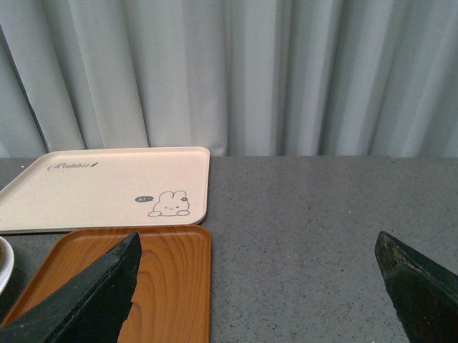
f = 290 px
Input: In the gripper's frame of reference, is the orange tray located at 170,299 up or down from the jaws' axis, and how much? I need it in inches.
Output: down 8.9 inches
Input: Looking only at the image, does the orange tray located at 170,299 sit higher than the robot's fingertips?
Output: no
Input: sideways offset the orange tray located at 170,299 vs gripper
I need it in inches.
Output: left 3.1 inches
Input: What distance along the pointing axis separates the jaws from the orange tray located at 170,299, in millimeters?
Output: around 139 millimeters
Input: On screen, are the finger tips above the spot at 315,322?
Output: yes
